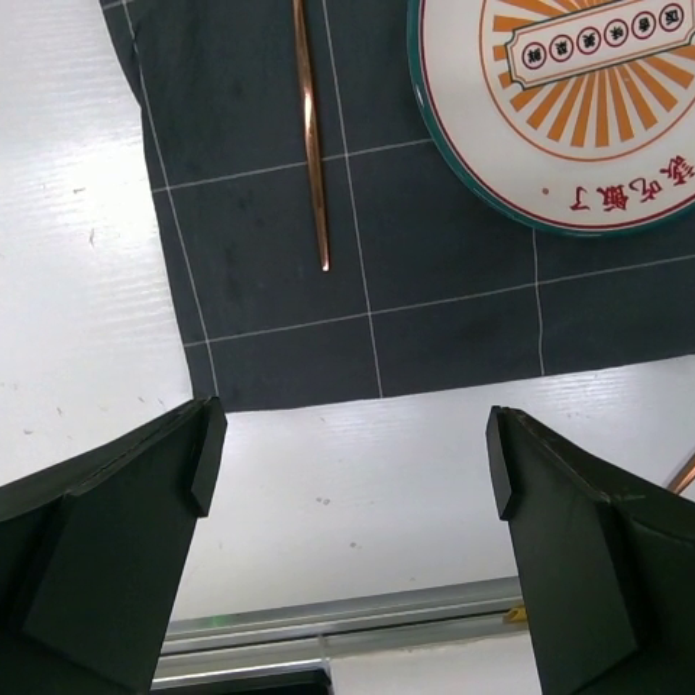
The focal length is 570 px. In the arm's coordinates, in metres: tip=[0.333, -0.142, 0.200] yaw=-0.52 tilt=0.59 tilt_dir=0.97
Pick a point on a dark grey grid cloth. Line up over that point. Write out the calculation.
Dark grey grid cloth: pixel (443, 296)
Going straight down, the gripper lands at: (349, 289)
Gap right in the picture ≈ 0.054 m
Gap up in the picture ≈ -0.004 m
Picture right, in the arm's axes = (cos(yaw), sin(yaw)) = (cos(-0.52), sin(-0.52)) = (0.868, -0.497)
Picture up, in the arm's axes = (-sin(yaw), cos(yaw)) = (0.497, 0.868)
Move = gap right × picture right + gap up × picture up = 0.054 × (0.868, -0.497) + (-0.004) × (0.497, 0.868) = (0.045, -0.030) m
Target = tip + move = (0.333, -0.142) + (0.045, -0.030) = (0.378, -0.172) m
Length of the move = √(0.045² + (-0.030)²) = 0.054 m
Lined up to begin with (within 0.02 m)? 0.054 ≥ 0.02, so no
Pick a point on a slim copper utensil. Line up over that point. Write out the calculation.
Slim copper utensil: pixel (309, 104)
Going straight down, the gripper lands at: (349, 289)
Gap right in the picture ≈ -0.020 m
Gap up in the picture ≈ 0.098 m
Picture right, in the arm's axes = (cos(yaw), sin(yaw)) = (cos(-0.52), sin(-0.52)) = (0.868, -0.497)
Picture up, in the arm's axes = (-sin(yaw), cos(yaw)) = (0.497, 0.868)
Move = gap right × picture right + gap up × picture up = -0.020 × (0.868, -0.497) + 0.098 × (0.497, 0.868) = (0.031, 0.095) m
Target = tip + move = (0.333, -0.142) + (0.031, 0.095) = (0.364, -0.047) m
Length of the move = √(0.031² + 0.095²) = 0.100 m
Lined up to begin with (within 0.02 m)? 0.100 ≥ 0.02, so no
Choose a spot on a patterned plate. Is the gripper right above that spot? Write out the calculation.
Patterned plate: pixel (592, 116)
Going straight down, the gripper lands at: (349, 289)
Gap right in the picture ≈ 0.128 m
Gap up in the picture ≈ 0.093 m
Picture right, in the arm's axes = (cos(yaw), sin(yaw)) = (cos(-0.52), sin(-0.52)) = (0.868, -0.497)
Picture up, in the arm's axes = (-sin(yaw), cos(yaw)) = (0.497, 0.868)
Move = gap right × picture right + gap up × picture up = 0.128 × (0.868, -0.497) + 0.093 × (0.497, 0.868) = (0.157, 0.017) m
Target = tip + move = (0.333, -0.142) + (0.157, 0.017) = (0.490, -0.125) m
Length of the move = √(0.157² + 0.017²) = 0.158 m
Lined up (within 0.02 m)? 0.158 ≥ 0.02, so no
